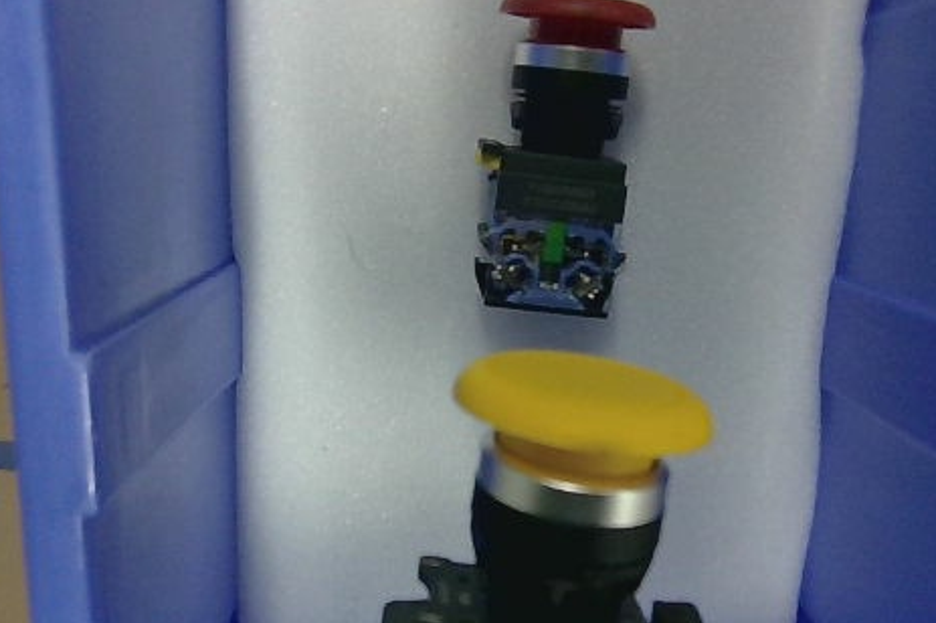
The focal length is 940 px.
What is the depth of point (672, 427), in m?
0.14
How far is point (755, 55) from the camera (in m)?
0.25
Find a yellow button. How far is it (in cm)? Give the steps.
Location: (567, 401)
Endpoints: (455, 385), (709, 422)
Span in pixels = sqrt((709 - 455)^2 + (422 - 385)^2) = 257 px
Physical span: about 4.1 cm
Depth = focal length * physical span / span in pixels = 940 * 4.1 / 257 = 15.0 cm
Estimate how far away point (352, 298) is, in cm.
25.4
